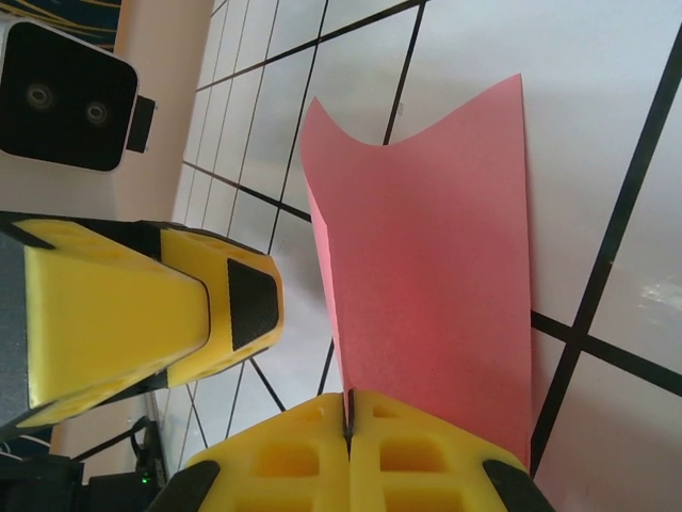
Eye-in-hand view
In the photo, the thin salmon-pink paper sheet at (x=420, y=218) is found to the right of the gripper.
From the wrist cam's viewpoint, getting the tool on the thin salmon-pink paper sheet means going up.
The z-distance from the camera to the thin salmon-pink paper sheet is 14cm.
